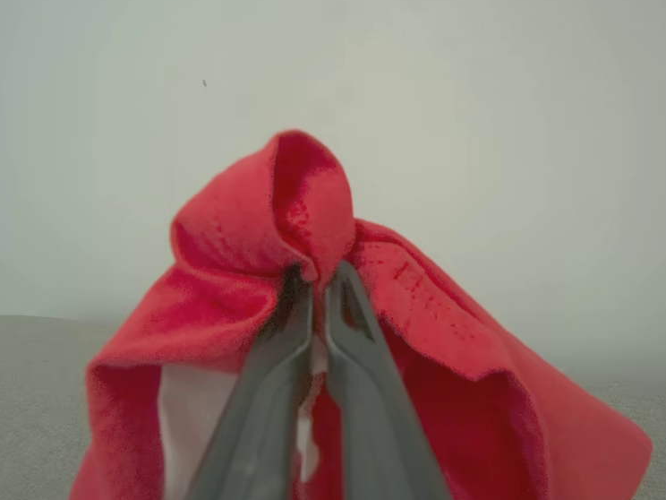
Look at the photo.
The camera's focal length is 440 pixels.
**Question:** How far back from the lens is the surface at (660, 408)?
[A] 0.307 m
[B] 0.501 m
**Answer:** A

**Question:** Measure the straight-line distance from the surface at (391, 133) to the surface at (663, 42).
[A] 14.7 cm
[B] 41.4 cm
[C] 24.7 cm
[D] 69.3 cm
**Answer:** C

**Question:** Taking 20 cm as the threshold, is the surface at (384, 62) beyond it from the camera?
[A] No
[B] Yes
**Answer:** B

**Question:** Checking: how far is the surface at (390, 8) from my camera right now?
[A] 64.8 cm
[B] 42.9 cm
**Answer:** B

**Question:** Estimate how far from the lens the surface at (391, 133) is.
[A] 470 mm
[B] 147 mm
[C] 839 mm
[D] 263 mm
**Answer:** A

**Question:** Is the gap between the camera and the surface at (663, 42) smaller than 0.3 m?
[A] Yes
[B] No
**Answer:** B

